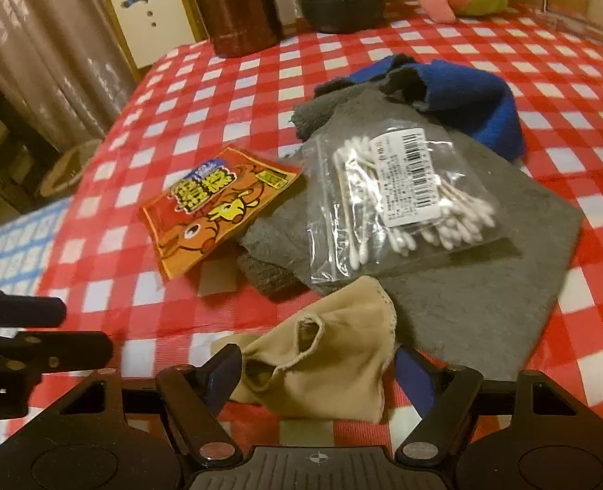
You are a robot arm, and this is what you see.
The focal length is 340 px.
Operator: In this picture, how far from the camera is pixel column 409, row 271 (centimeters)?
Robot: Pixel column 409, row 271 sits about 17.1 centimeters away.
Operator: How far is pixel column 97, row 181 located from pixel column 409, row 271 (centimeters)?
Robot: Around 33.5 centimeters.
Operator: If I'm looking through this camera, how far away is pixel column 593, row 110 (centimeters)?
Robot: It's about 23.4 centimeters away.
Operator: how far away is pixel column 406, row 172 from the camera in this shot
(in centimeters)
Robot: The camera is 16.0 centimeters from pixel column 406, row 172.
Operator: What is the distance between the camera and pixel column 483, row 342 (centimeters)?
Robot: Approximately 14.6 centimeters.
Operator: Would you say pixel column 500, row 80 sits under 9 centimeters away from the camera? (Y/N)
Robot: N
